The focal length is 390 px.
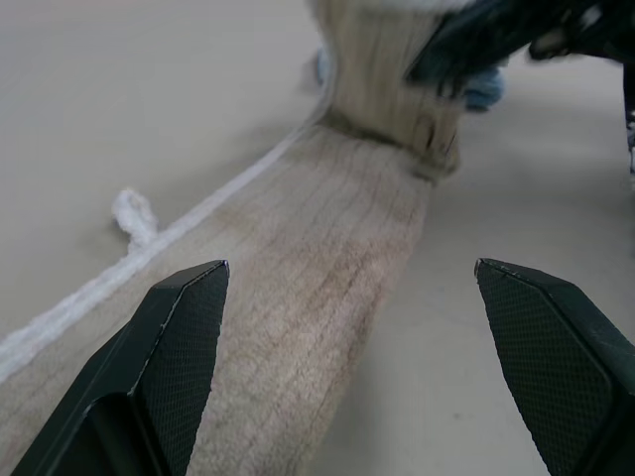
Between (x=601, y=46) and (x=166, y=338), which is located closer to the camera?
(x=166, y=338)

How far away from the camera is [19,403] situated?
121 mm

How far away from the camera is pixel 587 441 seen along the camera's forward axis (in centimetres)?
6.2

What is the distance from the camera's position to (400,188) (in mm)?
216

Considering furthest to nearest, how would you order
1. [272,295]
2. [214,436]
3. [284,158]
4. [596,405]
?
[284,158] > [272,295] > [214,436] > [596,405]

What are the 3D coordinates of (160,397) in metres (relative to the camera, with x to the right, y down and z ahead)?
(-0.026, 0.026, 0.064)

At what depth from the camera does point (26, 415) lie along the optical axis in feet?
0.386

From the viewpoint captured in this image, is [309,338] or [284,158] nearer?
[309,338]

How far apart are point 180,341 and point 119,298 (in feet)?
0.314

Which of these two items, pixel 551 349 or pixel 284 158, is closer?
pixel 551 349

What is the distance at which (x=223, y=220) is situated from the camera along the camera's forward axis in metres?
0.186

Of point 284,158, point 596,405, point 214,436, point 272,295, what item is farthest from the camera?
point 284,158

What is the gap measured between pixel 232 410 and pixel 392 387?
2.13 inches

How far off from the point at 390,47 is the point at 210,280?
0.515 feet

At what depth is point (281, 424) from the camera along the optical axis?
0.394 feet

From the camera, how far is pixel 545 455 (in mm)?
73

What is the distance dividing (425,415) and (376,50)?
17.0 cm

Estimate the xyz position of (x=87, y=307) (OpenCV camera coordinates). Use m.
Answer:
(-0.089, 0.026, 0.150)

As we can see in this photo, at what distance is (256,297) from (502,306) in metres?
0.091

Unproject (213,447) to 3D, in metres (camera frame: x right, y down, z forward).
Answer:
(-0.030, 0.060, 0.112)

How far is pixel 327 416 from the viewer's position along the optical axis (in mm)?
125

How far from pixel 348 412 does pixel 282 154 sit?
0.157 metres

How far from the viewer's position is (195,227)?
183 millimetres
